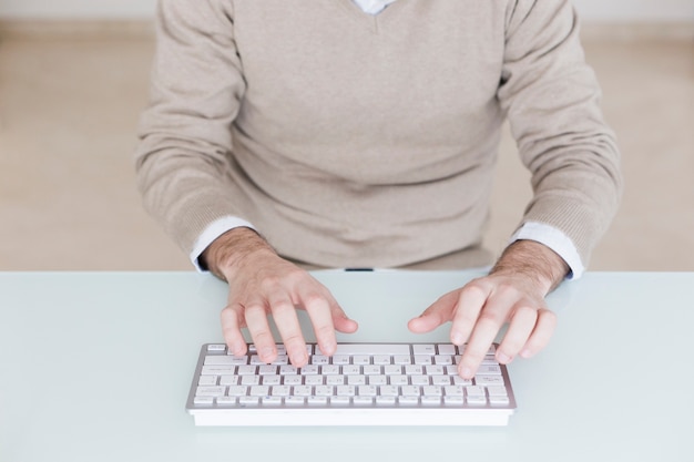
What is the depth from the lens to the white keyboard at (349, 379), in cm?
75.1
